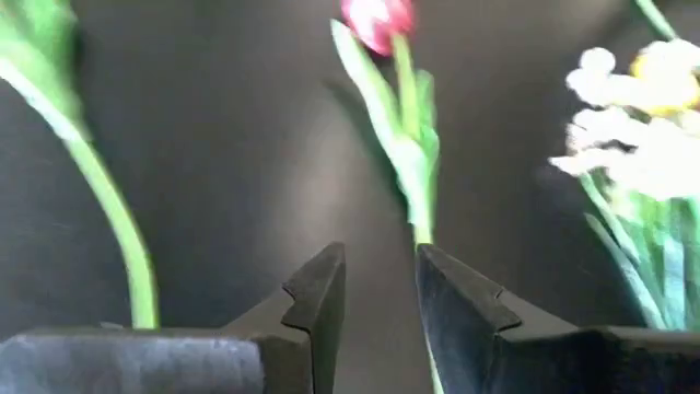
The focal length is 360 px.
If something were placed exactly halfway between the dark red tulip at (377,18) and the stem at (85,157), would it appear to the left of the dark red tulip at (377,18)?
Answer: Yes.
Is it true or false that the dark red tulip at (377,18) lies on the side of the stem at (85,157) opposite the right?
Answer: False.
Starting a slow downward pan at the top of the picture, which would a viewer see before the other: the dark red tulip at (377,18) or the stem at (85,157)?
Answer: The dark red tulip.
